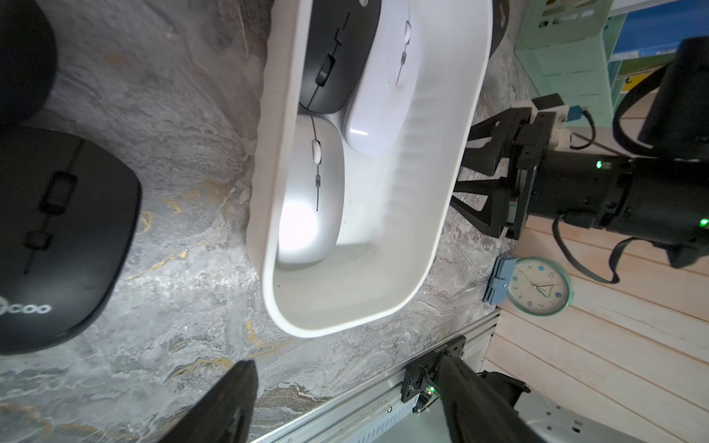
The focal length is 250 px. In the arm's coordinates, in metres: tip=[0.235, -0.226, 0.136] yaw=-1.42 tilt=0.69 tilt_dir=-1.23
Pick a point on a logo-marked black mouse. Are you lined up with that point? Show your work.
Logo-marked black mouse: at (57, 238)
Going straight down, the gripper lands at: (243, 252)
Error right in the picture ≈ -0.080 m
Error up in the picture ≈ 0.040 m
Picture right, in the arm's axes = (cos(yaw), sin(yaw)) = (cos(-1.42), sin(-1.42)) = (0.150, -0.989)
Picture up, in the arm's axes = (-sin(yaw), cos(yaw)) = (0.989, 0.150)
Move = error right × picture right + error up × picture up = -0.080 × (0.150, -0.989) + 0.040 × (0.989, 0.150) = (0.028, 0.085) m
Goal = tip + move = (0.235, -0.226) + (0.028, 0.085) = (0.263, -0.141) m
Length of the move = √(0.028² + 0.085²) = 0.089 m
Lined up (within 0.02 m)? 0.089 ≥ 0.02, so no
